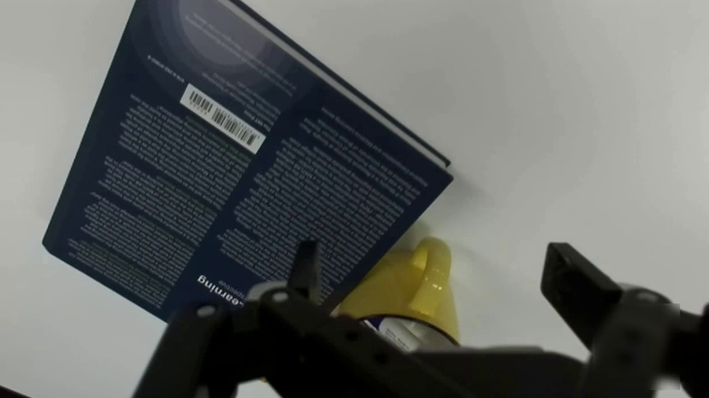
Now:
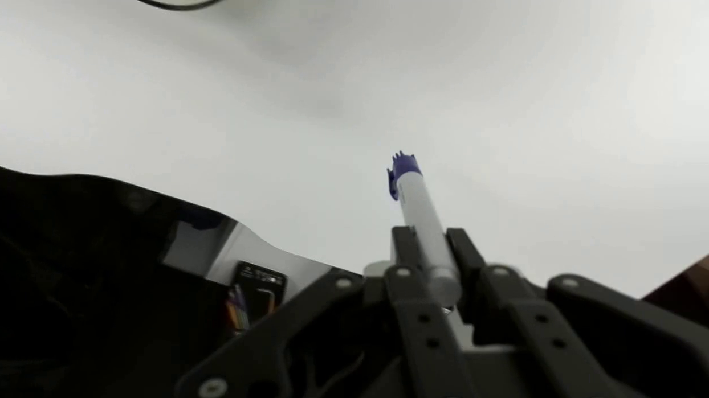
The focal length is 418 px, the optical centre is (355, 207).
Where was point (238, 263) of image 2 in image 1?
out of view
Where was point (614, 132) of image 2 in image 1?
out of view
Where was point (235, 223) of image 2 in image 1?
out of view
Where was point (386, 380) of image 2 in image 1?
on the gripper
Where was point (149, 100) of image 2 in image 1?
out of view
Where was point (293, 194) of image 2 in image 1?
out of view
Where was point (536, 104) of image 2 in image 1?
out of view
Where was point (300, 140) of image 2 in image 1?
out of view
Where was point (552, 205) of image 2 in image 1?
out of view
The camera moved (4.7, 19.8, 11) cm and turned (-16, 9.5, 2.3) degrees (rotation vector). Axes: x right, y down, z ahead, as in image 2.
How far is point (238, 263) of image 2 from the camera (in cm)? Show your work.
In image 1: out of view, so can't triangulate
Depth by eye: about 76.4 cm
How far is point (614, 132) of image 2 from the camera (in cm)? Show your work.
In image 1: out of view, so can't triangulate
Depth by eye: about 39.0 cm
